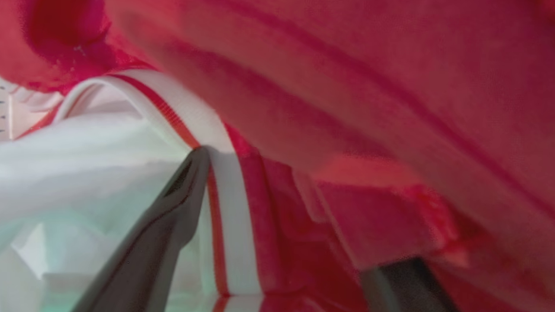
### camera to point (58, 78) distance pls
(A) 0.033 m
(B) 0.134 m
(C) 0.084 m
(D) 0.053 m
(C)

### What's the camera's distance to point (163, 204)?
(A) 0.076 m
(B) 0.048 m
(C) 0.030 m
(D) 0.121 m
(A)

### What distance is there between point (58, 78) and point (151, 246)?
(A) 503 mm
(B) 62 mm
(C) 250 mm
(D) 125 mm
(B)

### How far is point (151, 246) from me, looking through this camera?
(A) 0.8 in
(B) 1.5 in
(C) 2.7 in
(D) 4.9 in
(C)

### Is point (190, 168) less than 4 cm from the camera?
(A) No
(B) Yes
(A)

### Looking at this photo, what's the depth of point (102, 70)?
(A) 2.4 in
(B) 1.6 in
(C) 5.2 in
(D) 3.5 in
(D)

